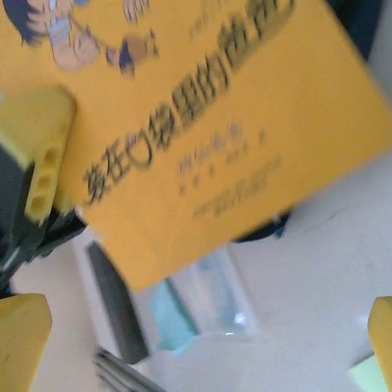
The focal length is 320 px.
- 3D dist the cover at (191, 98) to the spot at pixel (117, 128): 3.9 centimetres
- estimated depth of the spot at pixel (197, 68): 12.9 centimetres
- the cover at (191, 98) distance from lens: 13.3 centimetres
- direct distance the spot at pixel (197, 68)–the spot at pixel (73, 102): 6.3 centimetres
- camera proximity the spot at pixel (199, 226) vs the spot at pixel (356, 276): The spot at pixel (199, 226)
